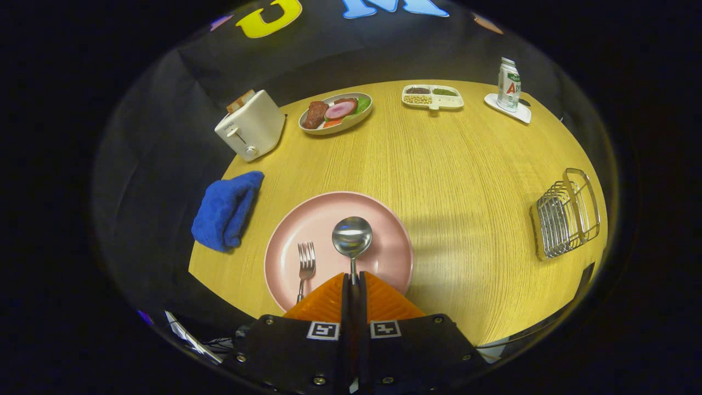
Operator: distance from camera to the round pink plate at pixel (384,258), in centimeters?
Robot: The camera is 18.9 centimeters from the round pink plate at pixel (384,258).
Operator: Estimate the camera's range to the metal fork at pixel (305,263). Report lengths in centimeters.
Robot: About 21.0 centimeters.
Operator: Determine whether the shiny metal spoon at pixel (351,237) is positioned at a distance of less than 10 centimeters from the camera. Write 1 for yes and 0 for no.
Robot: 0
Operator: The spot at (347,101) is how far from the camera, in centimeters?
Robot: I'd estimate 38.2 centimeters.
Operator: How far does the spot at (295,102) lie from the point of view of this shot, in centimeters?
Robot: Depth: 59.4 centimeters.
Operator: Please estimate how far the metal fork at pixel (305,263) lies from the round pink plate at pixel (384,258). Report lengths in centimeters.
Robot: Roughly 9.9 centimeters.
